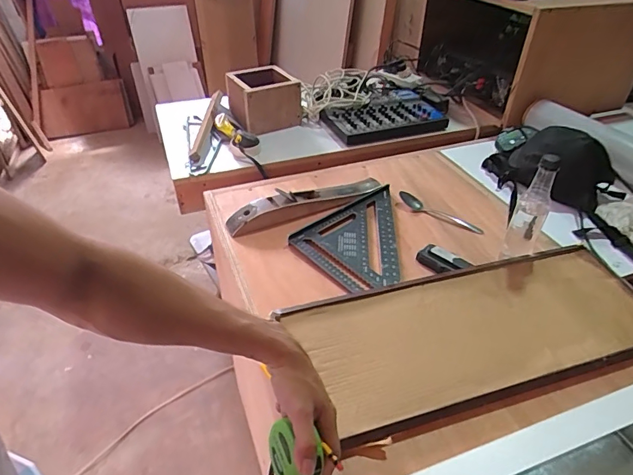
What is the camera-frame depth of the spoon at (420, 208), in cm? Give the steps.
Edge pixels: (398, 193), (482, 234)
True span across the line of sight ≈ 20.4 cm
Span in pixels = sqrt((482 - 398)^2 + (234 - 193)^2) = 93 px
Focal length ≈ 430 px
Distance = focal length * true span / span in pixels = 430 * 20.4 / 93 = 94.3 cm
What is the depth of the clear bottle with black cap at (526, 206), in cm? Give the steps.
Edge pixels: (553, 154), (511, 258)
True span across the line of sight ≈ 20.3 cm
Span in pixels = sqrt((553 - 511)^2 + (258 - 154)^2) = 112 px
Distance = focal length * true span / span in pixels = 430 * 20.3 / 112 = 77.9 cm
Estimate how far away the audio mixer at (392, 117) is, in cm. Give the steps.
Edge pixels: (326, 126), (435, 107)
True span across the line of sight ≈ 33.5 cm
Span in pixels = sqrt((435 - 326)^2 + (126 - 107)^2) = 111 px
Distance = focal length * true span / span in pixels = 430 * 33.5 / 111 = 129.8 cm
